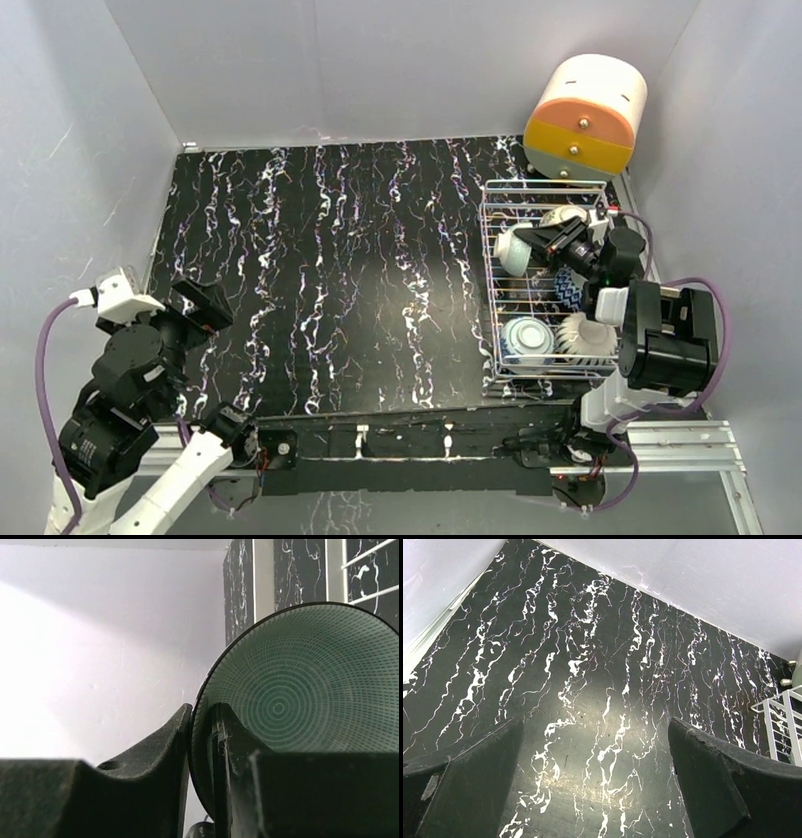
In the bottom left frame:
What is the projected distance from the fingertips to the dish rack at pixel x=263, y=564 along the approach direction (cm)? Still 9.9 cm.
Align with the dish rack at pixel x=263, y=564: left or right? Right, that's it.
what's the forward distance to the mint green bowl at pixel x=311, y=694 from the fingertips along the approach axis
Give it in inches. Roughly 0.6 in ahead of the tips.
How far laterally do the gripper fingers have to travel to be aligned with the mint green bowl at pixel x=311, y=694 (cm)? 6.0 cm to the right or so.
